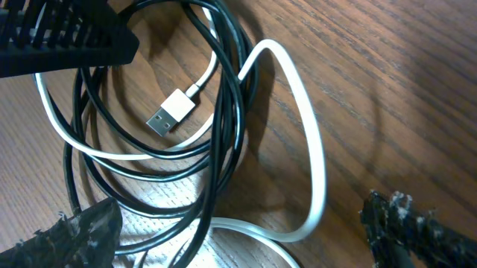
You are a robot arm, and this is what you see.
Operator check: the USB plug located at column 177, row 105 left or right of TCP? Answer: That's left.
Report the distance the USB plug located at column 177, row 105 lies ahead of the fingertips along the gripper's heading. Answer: I'd say 6.0 centimeters.
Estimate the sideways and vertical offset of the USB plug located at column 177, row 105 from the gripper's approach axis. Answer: Shift 3.4 centimeters to the left and 2.8 centimeters up.
